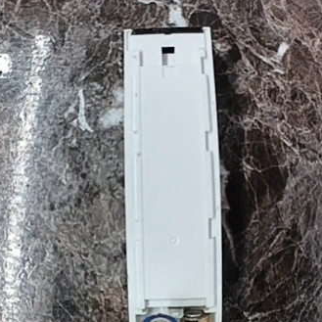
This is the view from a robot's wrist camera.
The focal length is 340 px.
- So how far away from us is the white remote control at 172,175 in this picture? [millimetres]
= 100
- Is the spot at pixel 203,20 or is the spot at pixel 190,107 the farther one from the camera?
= spot at pixel 203,20
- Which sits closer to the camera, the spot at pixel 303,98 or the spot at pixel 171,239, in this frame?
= spot at pixel 171,239
